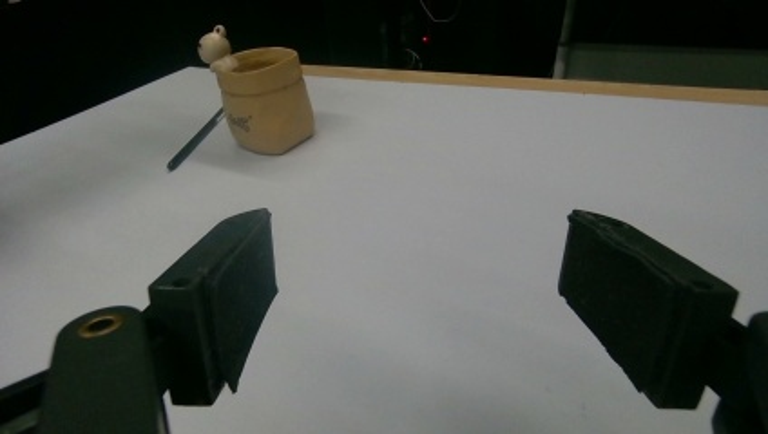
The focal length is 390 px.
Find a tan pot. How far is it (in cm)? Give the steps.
Position in the image: (265, 96)
Edges: (225, 112), (305, 90)
Size in pixels = √((305 - 225)² + (112 - 90)²) = 83 px
Real size ≈ 7.4 cm
Distance = focal length · real size / size in pixels = 390 · 7.4 / 83 = 34.8 cm
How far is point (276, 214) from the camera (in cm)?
28.4
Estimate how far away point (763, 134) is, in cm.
28.5
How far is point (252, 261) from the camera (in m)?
0.087
